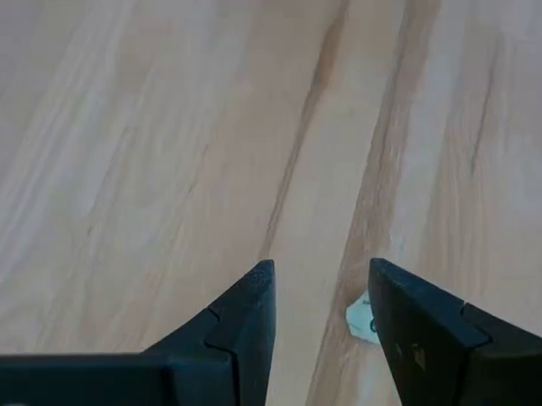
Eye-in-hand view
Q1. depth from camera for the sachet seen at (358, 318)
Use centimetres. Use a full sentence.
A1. The estimated depth of the sachet seen at (358, 318) from the camera is 21.2 centimeters.

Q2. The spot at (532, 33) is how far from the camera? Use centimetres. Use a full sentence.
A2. The depth of the spot at (532, 33) is 27.5 centimeters.

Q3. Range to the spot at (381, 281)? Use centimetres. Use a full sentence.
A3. By my estimate, the spot at (381, 281) is 9.2 centimeters from the camera.

